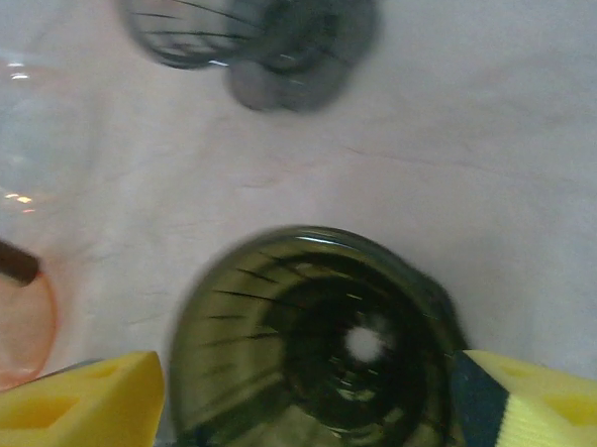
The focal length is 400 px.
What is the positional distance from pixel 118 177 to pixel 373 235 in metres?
0.181

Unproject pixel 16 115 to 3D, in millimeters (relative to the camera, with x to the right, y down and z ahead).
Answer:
(-231, -89, 323)

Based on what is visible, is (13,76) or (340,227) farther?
(13,76)

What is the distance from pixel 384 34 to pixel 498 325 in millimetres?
154

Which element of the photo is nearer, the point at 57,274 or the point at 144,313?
the point at 144,313

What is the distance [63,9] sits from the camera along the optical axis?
0.311 m

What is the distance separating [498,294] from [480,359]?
0.107m

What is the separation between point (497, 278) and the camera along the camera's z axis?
176mm

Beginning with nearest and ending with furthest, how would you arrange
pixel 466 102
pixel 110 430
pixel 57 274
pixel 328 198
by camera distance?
1. pixel 110 430
2. pixel 466 102
3. pixel 328 198
4. pixel 57 274

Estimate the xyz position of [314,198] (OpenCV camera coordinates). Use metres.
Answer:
(0.009, -0.014, 0.214)

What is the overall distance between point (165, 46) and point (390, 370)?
0.541 ft

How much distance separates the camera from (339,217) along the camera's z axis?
208 millimetres

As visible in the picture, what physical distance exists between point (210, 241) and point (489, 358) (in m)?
0.182

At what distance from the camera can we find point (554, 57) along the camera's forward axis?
174 millimetres

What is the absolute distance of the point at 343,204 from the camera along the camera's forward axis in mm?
207

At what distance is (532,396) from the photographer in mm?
67

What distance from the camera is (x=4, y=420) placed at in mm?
64

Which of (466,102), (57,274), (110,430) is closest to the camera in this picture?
(110,430)

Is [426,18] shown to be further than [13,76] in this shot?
No

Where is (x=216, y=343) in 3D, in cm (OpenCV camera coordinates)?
(-2.8, 4.2, 13.8)

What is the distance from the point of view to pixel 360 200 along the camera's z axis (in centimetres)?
20.4

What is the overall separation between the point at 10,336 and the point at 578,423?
0.361 meters

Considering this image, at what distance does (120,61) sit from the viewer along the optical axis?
281 millimetres
